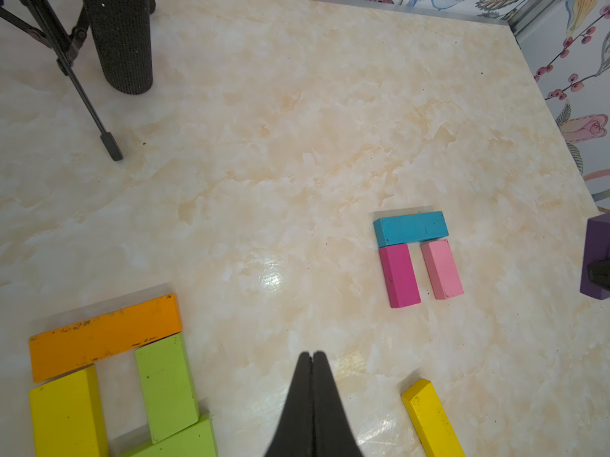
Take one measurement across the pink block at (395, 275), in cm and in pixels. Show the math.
Real size ≈ 3.2 cm
Edges: (384, 278), (413, 272)
Size in pixels = √((413 - 384)² + (278 - 272)²) = 30 px
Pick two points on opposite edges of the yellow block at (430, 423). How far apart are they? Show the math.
Real size ≈ 3.2 cm
Edges: (416, 430), (446, 416)
Size in pixels = √((446 - 416)² + (430 - 416)²) = 33 px
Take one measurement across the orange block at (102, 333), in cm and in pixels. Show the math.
Real size ≈ 2.7 cm
Edges: (97, 317), (110, 355)
Size in pixels = √((110 - 97)² + (355 - 317)²) = 40 px
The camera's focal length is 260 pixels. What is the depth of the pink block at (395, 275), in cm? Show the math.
Depth = focal length × real size / size in pixels = 260 × 3.2 / 30 = 27.7 cm
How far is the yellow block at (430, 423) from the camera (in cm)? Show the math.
Depth = focal length × real size / size in pixels = 260 × 3.2 / 33 = 25.2 cm
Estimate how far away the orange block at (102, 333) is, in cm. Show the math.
Depth = focal length × real size / size in pixels = 260 × 2.7 / 40 = 17.6 cm
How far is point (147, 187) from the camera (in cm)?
22.8
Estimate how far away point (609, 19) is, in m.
0.452
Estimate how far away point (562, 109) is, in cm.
52.9
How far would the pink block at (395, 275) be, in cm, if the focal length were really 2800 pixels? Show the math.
Depth = focal length × real size / size in pixels = 2800 × 3.2 / 30 = 298.7 cm
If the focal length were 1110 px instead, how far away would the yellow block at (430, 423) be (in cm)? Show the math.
Depth = focal length × real size / size in pixels = 1110 × 3.2 / 33 = 107.6 cm
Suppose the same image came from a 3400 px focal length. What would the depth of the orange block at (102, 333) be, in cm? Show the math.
Depth = focal length × real size / size in pixels = 3400 × 2.7 / 40 = 229.5 cm
